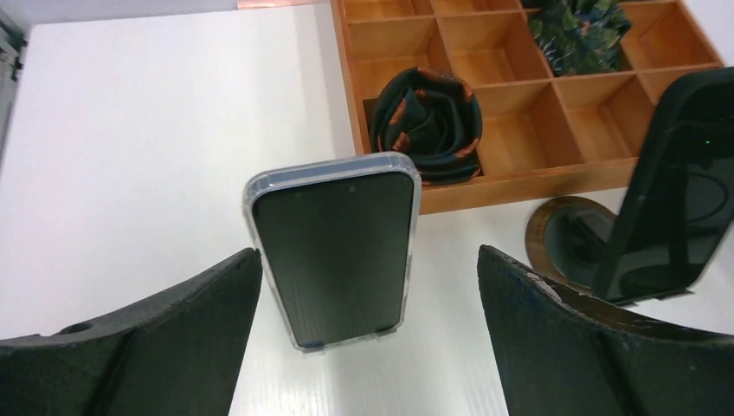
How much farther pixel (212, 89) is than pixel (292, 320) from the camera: 0.136 m.
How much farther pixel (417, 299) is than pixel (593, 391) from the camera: 0.215 m.
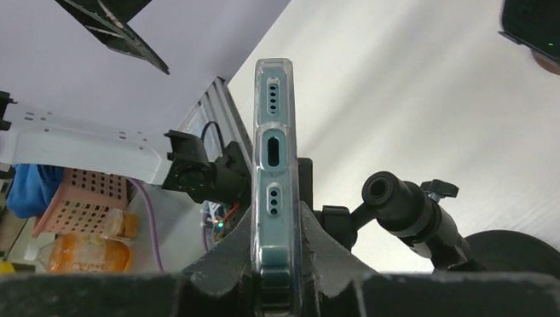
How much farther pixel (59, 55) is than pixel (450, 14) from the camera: 0.260 m.
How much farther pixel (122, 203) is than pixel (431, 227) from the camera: 0.776 m.
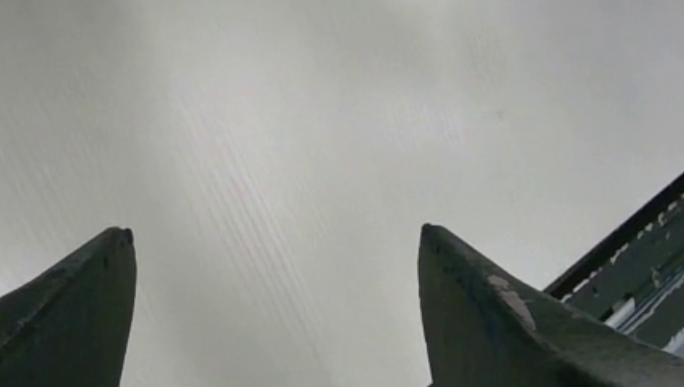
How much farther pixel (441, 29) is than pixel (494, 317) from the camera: 0.336 m.
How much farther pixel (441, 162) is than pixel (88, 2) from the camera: 0.140 m.
